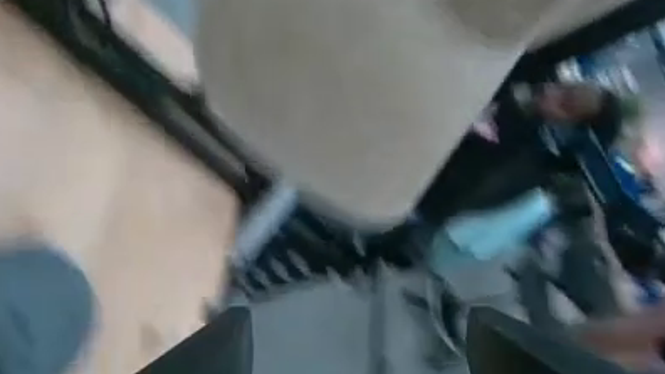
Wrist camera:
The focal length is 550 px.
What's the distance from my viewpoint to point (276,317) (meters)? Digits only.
2.096
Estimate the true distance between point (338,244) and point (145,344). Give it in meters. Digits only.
0.417
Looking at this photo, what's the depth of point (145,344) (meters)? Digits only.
0.568
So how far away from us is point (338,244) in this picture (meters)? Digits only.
0.919
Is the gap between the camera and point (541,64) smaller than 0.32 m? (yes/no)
no
